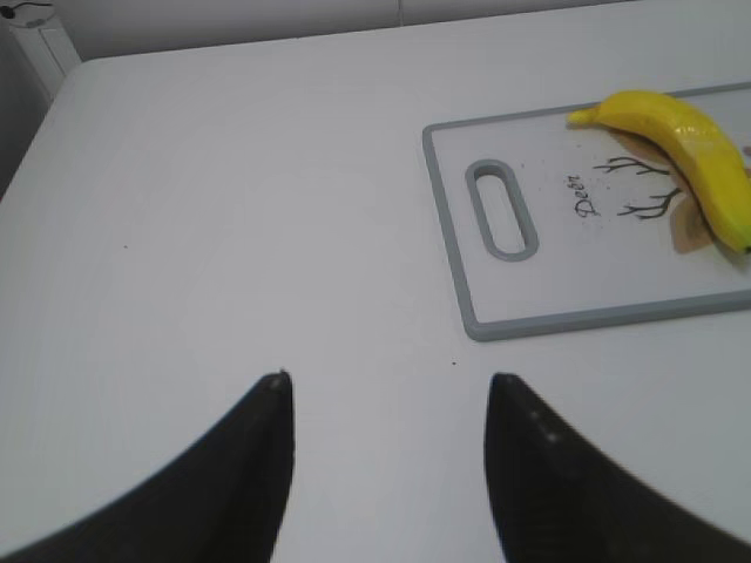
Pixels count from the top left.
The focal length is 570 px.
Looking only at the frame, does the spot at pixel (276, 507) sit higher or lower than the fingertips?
Lower
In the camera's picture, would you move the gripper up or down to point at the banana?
Up
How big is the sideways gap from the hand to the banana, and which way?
Right: 9.1 inches
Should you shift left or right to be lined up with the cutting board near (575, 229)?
Right
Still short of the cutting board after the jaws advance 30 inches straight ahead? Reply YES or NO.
NO
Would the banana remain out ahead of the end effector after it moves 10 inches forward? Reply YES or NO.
YES
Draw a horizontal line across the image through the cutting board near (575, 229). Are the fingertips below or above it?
Below
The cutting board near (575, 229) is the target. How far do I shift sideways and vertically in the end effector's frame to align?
Right: 5.7 inches, down: 2.1 inches
